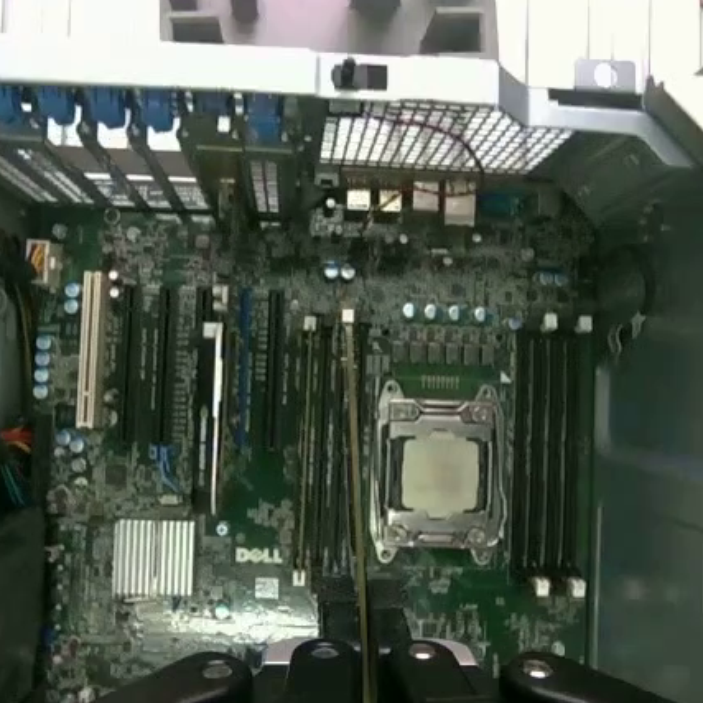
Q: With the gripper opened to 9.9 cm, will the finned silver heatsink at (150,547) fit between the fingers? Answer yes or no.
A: Yes
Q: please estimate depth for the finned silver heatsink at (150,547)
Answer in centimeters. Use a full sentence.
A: The finned silver heatsink at (150,547) sits 35.9 cm from the camera.
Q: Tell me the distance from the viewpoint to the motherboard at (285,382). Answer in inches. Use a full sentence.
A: The estimated depth of the motherboard at (285,382) from the camera is 14.7 in.
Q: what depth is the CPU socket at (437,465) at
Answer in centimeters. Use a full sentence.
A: Seen from the camera, the CPU socket at (437,465) lies at a depth of 36.9 cm.
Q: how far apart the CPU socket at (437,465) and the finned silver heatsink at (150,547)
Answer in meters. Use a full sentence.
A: Between the CPU socket at (437,465) and the finned silver heatsink at (150,547), the distance is 0.166 m.
